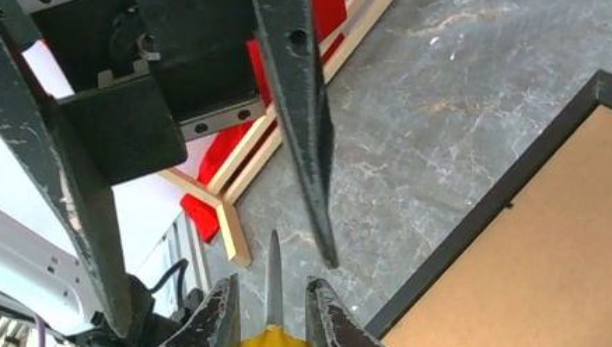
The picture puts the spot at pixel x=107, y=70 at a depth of 240 mm.
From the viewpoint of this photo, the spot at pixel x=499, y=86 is 515 mm away.
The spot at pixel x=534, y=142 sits 422 mm from the camera.
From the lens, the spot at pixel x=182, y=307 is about 742 mm away.
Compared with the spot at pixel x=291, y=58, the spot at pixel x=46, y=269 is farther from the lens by 341 mm.
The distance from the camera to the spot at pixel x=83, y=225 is 208 mm.
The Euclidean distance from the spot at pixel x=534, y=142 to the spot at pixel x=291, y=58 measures 265 mm.
